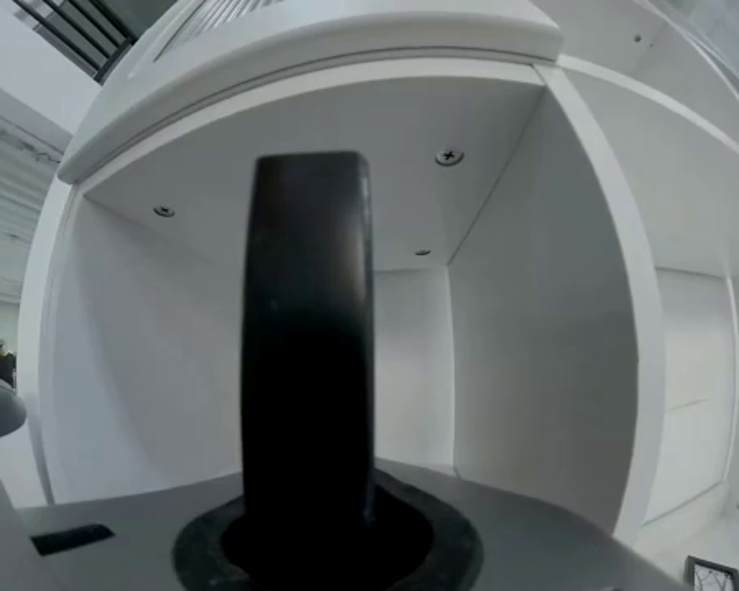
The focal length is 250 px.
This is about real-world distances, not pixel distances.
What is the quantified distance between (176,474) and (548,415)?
273 millimetres

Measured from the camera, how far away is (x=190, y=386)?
18.4 centimetres

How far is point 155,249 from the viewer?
161 mm

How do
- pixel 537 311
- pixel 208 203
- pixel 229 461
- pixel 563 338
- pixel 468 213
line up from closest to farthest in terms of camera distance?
1. pixel 563 338
2. pixel 537 311
3. pixel 208 203
4. pixel 468 213
5. pixel 229 461

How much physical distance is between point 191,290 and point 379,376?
8.62 inches

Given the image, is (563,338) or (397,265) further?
(397,265)

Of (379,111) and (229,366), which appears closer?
(379,111)

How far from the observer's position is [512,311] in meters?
0.138

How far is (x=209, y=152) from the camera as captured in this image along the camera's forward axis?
0.346 ft

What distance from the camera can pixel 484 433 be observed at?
167 millimetres

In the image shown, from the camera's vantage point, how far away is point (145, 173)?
0.104 m

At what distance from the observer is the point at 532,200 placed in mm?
110

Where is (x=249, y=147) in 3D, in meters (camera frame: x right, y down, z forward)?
(-0.058, -0.076, 0.109)

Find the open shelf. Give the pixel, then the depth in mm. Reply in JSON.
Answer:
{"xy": [539, 409], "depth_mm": 102}

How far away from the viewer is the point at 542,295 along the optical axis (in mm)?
107

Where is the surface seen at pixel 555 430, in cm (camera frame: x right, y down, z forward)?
(8.2, 5.5, 8.6)

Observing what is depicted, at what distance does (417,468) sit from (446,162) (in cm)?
28.5

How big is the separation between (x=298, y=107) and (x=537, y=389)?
0.168 m
